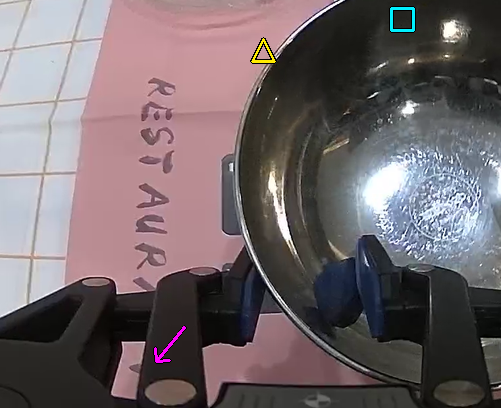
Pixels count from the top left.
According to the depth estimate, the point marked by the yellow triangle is 29.0 centimeters from the camera.
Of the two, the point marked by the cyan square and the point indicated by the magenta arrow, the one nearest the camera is the point indicated by the magenta arrow.
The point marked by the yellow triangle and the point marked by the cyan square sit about 14.6 centimeters from each other.
